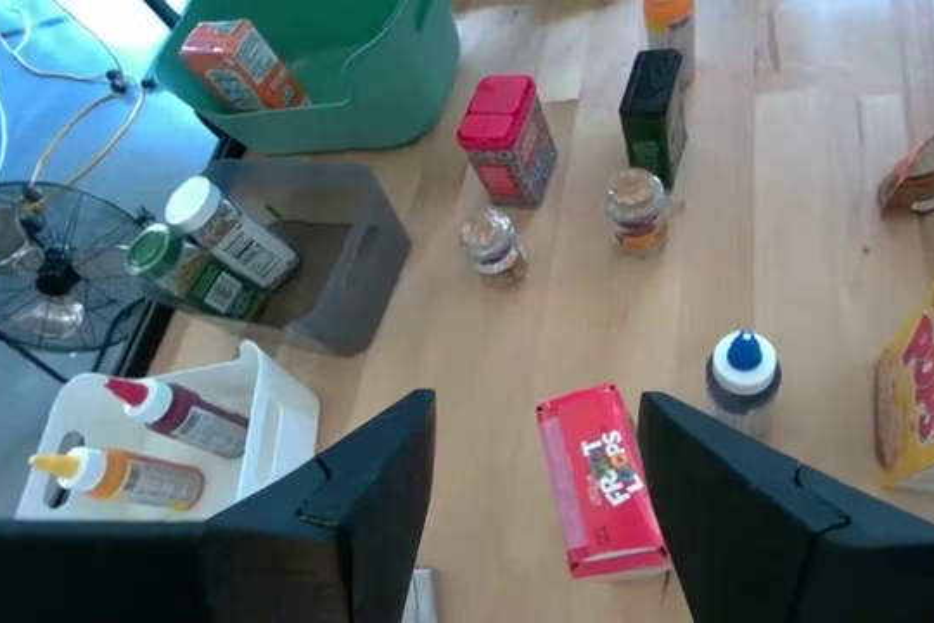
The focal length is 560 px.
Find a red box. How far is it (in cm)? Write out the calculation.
Position in the image: (595, 473)
Opposite edges: (573, 394), (623, 577)
Size in pixels = sqrt((623 - 573)**2 + (577 - 394)**2) = 190 px
Real size ~ 7.5 cm
Depth = focal length * real size / size in pixels = 560 * 7.5 / 190 = 22.1 cm
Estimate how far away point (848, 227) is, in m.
0.364
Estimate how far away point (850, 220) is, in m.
0.365
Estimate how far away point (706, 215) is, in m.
0.403
